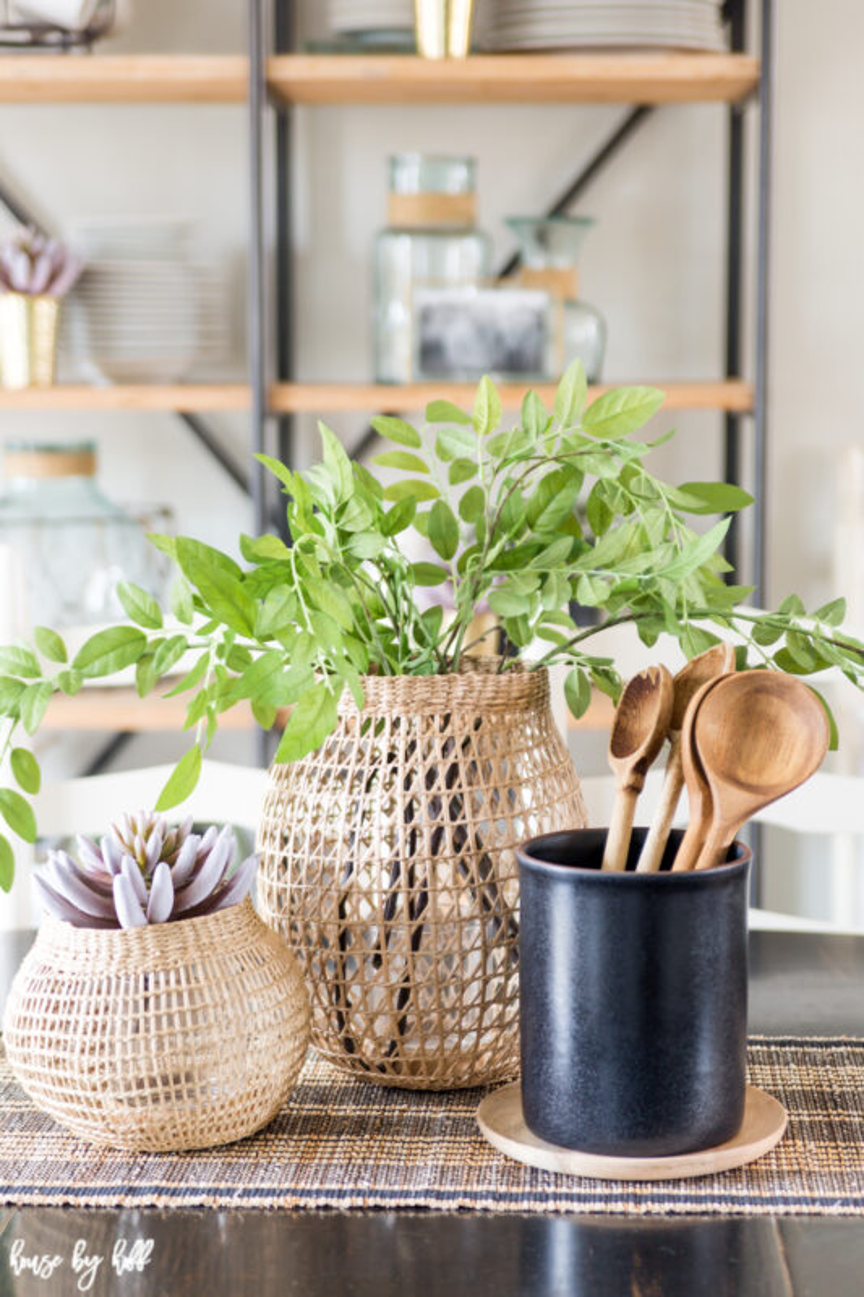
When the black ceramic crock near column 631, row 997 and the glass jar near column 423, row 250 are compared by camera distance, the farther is the glass jar.
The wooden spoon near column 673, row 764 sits 1.3 m from the camera.
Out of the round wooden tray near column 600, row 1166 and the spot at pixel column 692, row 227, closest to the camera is the round wooden tray near column 600, row 1166.
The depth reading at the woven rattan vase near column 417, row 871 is 1.4 m.
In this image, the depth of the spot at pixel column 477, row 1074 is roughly 1.4 m.
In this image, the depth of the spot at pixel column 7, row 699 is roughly 1.4 m.
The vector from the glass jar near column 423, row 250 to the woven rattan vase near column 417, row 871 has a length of 1.9 m.
